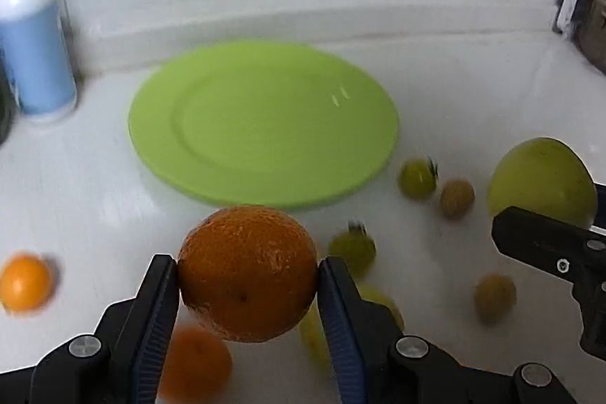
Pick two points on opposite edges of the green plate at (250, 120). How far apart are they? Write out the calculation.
Actual span ~ 21.8 cm
Edges: (129, 116), (397, 131)
Span in pixels = sqrt((397 - 129)**2 + (131 - 116)**2) = 268 px
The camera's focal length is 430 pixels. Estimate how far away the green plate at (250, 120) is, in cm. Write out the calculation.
Distance from the camera = focal length * actual span / span in pixels = 430 * 21.8 / 268 = 35.0 cm
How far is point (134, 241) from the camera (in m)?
0.273
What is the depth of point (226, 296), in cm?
10.6
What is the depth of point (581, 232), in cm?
10.9
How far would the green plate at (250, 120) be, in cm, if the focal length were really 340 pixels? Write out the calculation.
Distance from the camera = focal length * actual span / span in pixels = 340 * 21.8 / 268 = 27.7 cm
